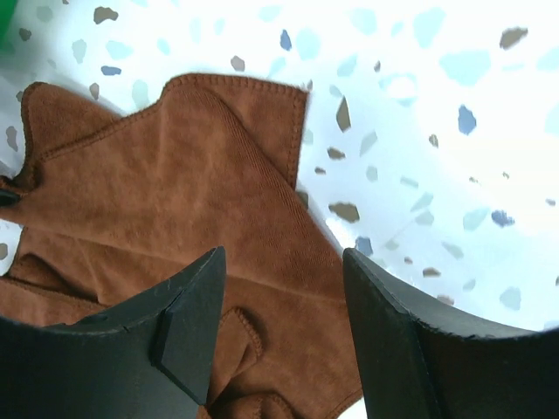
how far is the brown towel near (x=128, y=196) off the gripper centerline, left or right?

left 0.111 metres

Along the gripper's pointing direction, how far is the fingertip plane from the brown towel near (x=128, y=196)?

about 0.084 metres

